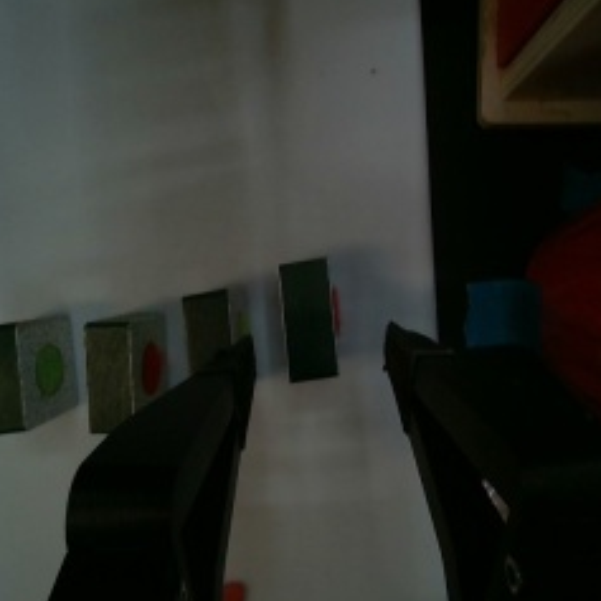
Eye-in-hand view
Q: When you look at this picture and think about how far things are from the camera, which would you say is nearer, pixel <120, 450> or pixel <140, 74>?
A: Pixel <120, 450>
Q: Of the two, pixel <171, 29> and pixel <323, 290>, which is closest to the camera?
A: Pixel <323, 290>
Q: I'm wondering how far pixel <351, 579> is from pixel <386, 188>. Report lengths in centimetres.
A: About 14.7 cm
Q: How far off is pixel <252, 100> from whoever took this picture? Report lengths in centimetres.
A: About 19.4 cm
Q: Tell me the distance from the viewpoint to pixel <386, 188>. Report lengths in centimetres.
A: About 19.1 cm
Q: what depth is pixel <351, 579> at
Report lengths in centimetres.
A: About 19.9 cm
